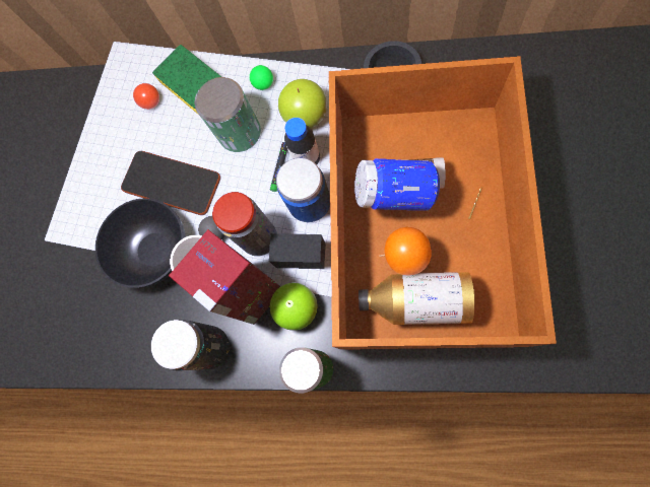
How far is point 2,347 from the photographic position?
2.500ft

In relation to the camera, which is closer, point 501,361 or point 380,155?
point 501,361

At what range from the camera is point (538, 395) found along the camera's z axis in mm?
1312

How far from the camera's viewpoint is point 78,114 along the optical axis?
2.797 feet

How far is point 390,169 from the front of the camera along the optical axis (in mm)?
627

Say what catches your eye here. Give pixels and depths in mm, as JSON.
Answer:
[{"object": "bottle", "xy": [421, 298], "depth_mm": 630}, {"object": "block", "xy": [297, 251], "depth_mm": 688}, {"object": "box", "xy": [224, 280], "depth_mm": 540}, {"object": "jar", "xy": [243, 222], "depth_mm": 613}]

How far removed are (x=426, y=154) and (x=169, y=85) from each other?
44.3 cm

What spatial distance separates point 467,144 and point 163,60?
55.2 centimetres

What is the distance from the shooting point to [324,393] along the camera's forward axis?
1379 mm

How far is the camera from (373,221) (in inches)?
28.94

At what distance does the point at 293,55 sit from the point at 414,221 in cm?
36.6

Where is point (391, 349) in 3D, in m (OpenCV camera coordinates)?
(0.096, 0.153, 0.692)

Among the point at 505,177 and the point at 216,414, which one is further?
the point at 216,414

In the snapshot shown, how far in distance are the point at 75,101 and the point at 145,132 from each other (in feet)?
0.51

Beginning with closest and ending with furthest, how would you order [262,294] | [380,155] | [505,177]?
[262,294], [505,177], [380,155]

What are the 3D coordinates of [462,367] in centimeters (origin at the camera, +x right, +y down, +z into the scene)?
(19.4, 17.5, 67.4)

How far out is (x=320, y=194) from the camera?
2.195ft

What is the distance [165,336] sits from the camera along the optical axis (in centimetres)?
60.1
